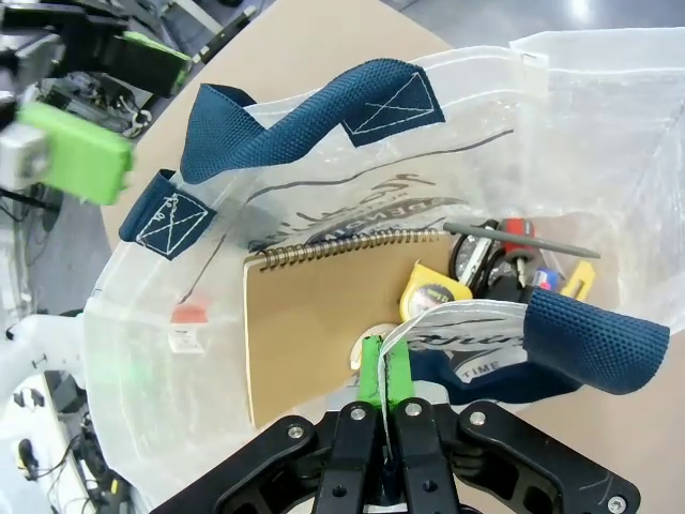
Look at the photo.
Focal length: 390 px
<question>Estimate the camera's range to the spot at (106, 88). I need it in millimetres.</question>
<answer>It's roughly 2016 millimetres from the lens.</answer>
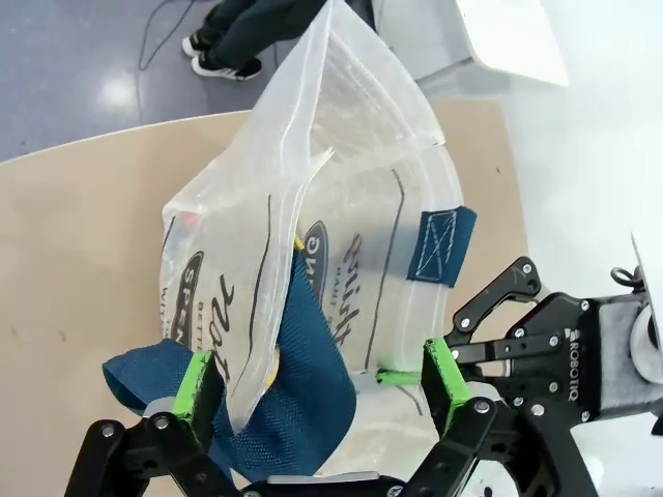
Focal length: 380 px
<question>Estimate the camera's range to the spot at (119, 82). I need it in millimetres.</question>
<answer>It's roughly 1077 millimetres from the lens.</answer>
